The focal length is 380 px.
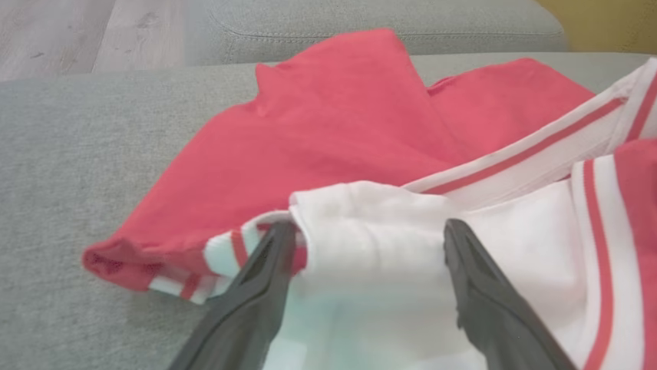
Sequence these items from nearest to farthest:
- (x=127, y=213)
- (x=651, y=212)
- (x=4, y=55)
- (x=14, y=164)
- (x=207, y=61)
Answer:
(x=651, y=212)
(x=127, y=213)
(x=14, y=164)
(x=207, y=61)
(x=4, y=55)

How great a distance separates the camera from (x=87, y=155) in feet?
0.594

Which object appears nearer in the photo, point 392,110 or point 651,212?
point 651,212

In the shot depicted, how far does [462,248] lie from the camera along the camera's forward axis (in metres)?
0.090

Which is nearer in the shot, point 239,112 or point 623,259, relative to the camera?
point 623,259

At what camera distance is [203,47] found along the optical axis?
18.26 inches

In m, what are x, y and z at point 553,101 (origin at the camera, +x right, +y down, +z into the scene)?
(0.137, -0.051, 0.216)

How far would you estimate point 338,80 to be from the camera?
0.623 feet

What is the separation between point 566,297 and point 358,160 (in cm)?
8.7

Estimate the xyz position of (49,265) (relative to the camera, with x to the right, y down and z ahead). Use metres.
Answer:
(-0.095, 0.028, 0.134)

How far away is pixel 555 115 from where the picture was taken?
20.9 cm

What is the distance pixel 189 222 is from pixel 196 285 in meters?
0.020

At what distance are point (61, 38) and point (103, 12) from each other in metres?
0.223

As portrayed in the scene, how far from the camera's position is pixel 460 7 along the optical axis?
50.4cm

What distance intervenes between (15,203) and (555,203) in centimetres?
20.8

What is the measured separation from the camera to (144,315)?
12.2 centimetres

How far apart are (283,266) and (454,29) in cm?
48.3

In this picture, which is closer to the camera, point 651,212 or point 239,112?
point 651,212

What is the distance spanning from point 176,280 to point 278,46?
361mm

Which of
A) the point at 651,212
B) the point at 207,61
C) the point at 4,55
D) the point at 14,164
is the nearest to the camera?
the point at 651,212

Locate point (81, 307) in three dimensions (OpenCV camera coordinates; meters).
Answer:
(-0.078, 0.039, 0.123)

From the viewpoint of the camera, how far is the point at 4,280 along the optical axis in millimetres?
130

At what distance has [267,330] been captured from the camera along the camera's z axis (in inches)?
3.15
